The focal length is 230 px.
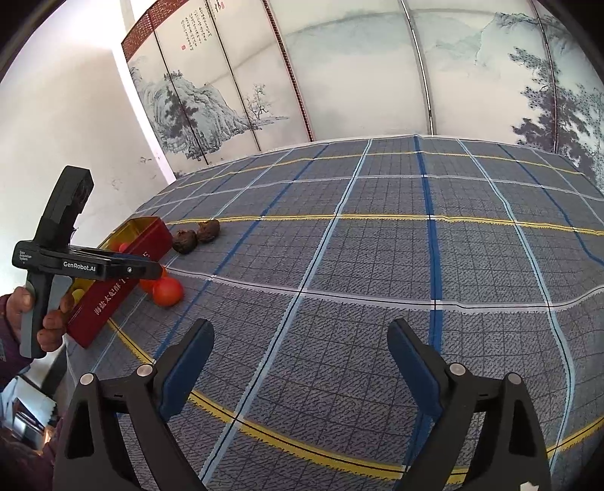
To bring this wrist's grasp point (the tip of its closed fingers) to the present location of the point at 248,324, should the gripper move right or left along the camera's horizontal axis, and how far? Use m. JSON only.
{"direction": "left", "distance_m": 0.042}

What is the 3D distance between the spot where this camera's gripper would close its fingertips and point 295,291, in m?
0.059

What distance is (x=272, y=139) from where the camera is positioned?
1.100 meters

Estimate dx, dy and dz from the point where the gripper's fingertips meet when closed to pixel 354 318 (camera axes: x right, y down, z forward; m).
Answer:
(0.035, 0.006, 0.022)

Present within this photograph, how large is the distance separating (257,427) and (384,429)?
7.3 cm

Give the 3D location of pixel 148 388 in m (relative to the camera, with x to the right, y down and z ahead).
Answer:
(-0.049, 0.042, 0.054)

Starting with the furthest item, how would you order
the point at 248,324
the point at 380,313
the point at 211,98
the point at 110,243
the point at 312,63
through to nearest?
1. the point at 211,98
2. the point at 312,63
3. the point at 110,243
4. the point at 248,324
5. the point at 380,313

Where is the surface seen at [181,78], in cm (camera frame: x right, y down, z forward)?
(-78.5, -116.4, 102.9)

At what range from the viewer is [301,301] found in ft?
0.576

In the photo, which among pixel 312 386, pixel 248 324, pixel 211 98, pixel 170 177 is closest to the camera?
pixel 312 386

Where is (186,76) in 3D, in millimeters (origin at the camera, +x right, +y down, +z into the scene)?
(-733, -1152, 1011)

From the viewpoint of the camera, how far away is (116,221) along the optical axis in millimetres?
1410

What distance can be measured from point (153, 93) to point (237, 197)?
1687 mm

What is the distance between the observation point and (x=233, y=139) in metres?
1.268

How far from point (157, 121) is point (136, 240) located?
1.748 m

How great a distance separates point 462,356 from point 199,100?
5.386ft

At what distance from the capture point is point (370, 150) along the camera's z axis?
40.5cm

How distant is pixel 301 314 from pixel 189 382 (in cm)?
10.4

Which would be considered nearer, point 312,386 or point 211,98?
point 312,386

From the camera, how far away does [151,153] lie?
1.562m

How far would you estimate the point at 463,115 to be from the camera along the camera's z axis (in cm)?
52.6

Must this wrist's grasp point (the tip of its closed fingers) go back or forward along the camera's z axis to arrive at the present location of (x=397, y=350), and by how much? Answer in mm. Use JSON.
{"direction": "back", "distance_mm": 37}

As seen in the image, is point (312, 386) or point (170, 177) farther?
point (170, 177)

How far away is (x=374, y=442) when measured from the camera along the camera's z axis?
87 millimetres

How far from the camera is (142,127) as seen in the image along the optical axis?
4.602 ft

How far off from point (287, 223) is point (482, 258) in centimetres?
21.1

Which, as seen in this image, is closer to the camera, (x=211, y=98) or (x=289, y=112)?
(x=289, y=112)
